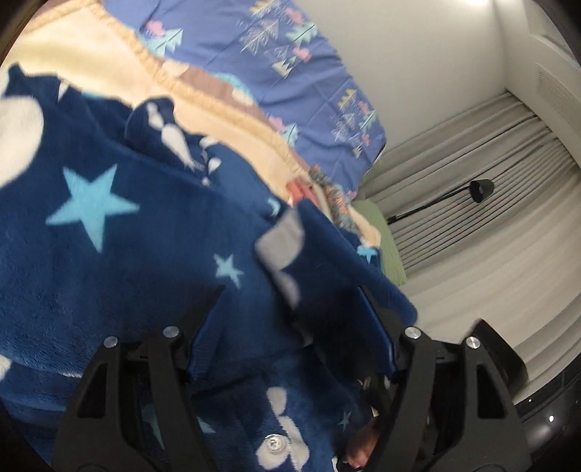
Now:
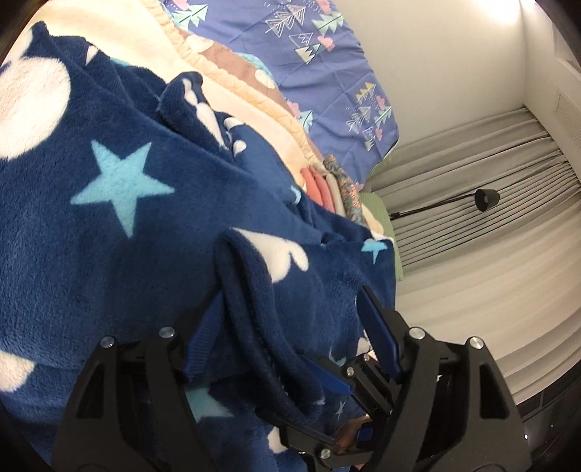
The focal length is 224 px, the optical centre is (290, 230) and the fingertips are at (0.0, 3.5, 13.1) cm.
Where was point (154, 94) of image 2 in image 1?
[122, 121]
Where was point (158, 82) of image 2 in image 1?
[127, 110]
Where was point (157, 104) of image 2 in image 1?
[124, 130]
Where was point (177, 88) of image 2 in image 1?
[141, 113]
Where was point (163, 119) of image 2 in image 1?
[129, 143]
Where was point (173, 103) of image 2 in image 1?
[136, 128]
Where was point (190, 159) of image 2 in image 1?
[155, 178]
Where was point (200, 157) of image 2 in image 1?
[164, 176]
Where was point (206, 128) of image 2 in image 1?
[169, 149]
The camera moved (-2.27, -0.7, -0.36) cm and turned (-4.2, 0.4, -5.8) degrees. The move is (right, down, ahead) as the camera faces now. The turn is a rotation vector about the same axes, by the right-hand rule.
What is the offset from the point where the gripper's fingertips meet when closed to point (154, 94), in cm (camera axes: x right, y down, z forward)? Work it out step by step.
In image 1: (122, 121)
Lens distortion: too large to triangulate
Depth ~ 11.5 cm
Right of the camera ~ -9.7 cm
Down from the camera ~ -9.6 cm
From the fingertips = (right, down, depth) - fingertips = (-9.7, -9.6, 11.5) - (0.0, 3.5, 13.1) = (-9.7, -13.1, -1.6) cm
Would the fingertips close on that exact spot? no
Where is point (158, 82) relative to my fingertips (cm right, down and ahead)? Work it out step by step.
In image 1: (127, 110)
Lens distortion: too large to triangulate
Depth ~ 12.5 cm
Right of the camera ~ -10.5 cm
Down from the camera ~ -11.7 cm
From the fingertips = (right, down, depth) - fingertips = (-10.5, -11.7, 12.5) - (0.0, 3.5, 13.1) = (-10.5, -15.2, -0.6) cm
Would the fingertips close on that exact spot? no
